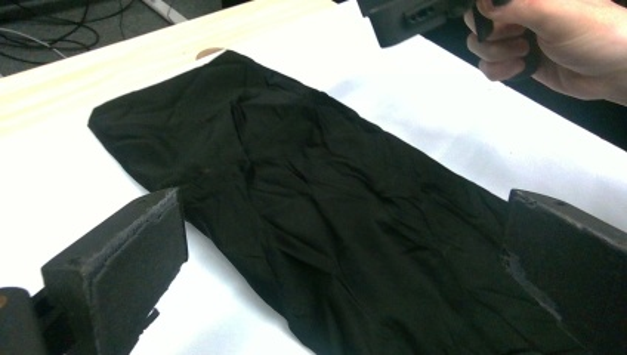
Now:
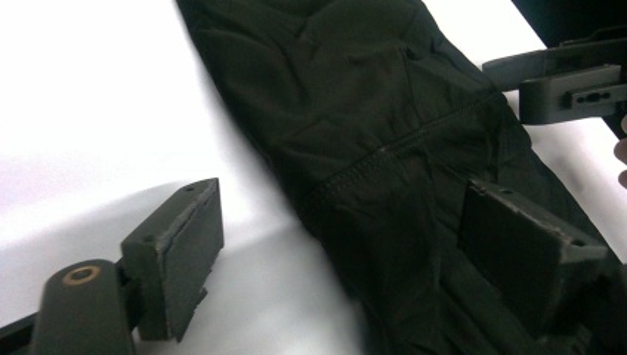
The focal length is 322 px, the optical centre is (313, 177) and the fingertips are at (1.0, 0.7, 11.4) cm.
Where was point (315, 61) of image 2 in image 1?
[181, 132]
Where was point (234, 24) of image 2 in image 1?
[125, 135]
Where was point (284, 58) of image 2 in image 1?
[159, 141]
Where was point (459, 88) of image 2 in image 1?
[281, 105]
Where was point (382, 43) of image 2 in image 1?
[226, 99]
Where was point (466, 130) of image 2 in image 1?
[297, 127]
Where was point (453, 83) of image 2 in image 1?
[276, 104]
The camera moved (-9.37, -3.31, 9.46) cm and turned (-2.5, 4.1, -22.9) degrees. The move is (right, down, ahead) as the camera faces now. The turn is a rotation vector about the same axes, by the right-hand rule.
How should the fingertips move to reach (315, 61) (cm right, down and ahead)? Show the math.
Same point in image 1: (181, 132)
Lens distortion: small
Corrected for the turn = (181, 132) rotated by (2.5, -4.1, 22.9) degrees = (185, 62)
Shift in x = 185 - 315 = -130 px
Pixels from centre = 185 - 313 = -128 px
Depth = (focal length × move right - pixels from centre × move ahead) / shift = (322 × (-9.37) - (-128) × 9.46) / (-130) = (-3017.14 - (-1210.88)) / (-130) = -1806.26 / (-130) = 13.9 cm
Right of the camera = (x - centre x) × depth / focal length = (315 - 313) × 13.9 / 322 = 0.1 cm
Down from the camera = (y - centre y) × depth / focal length = (61 - 177) × 13.9 / 322 = -5.0 cm
Offset = (right, down, depth) - fingertips = (0.1, -5.0, 13.9) - (1.0, 0.7, 11.4) = (-0.9, -5.7, 2.5) cm
Between the fingers? no
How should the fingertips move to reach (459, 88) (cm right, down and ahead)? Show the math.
Same point in image 1: (281, 105)
Lens distortion: small
Corrected for the turn = (281, 105) rotated by (2.5, -4.1, 22.9) degrees = (292, 78)
Shift in x = 292 - 459 = -167 px
Pixels from centre = 292 - 313 = -21 px
Depth = (focal length × move right - pixels from centre × move ahead) / shift = (322 × (-9.37) - (-21) × 9.46) / (-167) = (-3017.14 - (-198.66)) / (-167) = -2818.48 / (-167) = 16.9 cm
Right of the camera = (x - centre x) × depth / focal length = (459 - 313) × 16.9 / 322 = 7.7 cm
Down from the camera = (y - centre y) × depth / focal length = (88 - 177) × 16.9 / 322 = -4.7 cm
Offset = (right, down, depth) - fingertips = (7.7, -4.7, 16.9) - (1.0, 0.7, 11.4) = (6.7, -5.4, 5.5) cm
Between the fingers? no
